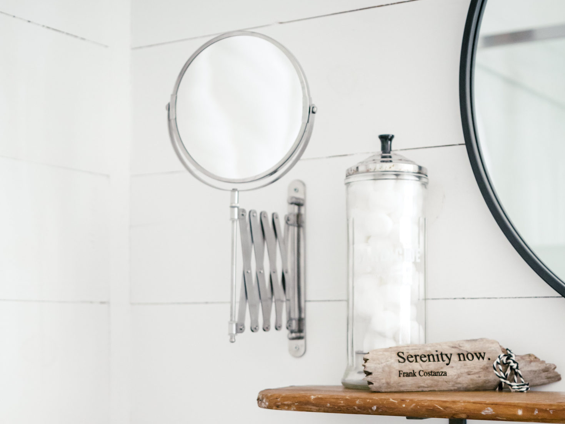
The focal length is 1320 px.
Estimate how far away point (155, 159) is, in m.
1.578
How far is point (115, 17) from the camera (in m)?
1.582
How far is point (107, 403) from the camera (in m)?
1.602
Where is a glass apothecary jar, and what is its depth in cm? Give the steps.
Pixel: (384, 256)
Endpoints: (366, 388), (392, 135)
Apparent size = sqrt((392 - 366)**2 + (388 - 135)**2) = 254 px
True size ~ 25.3 cm
Distance = focal length * true size / apparent size = 1320 * 25.3 / 254 = 131.5 cm
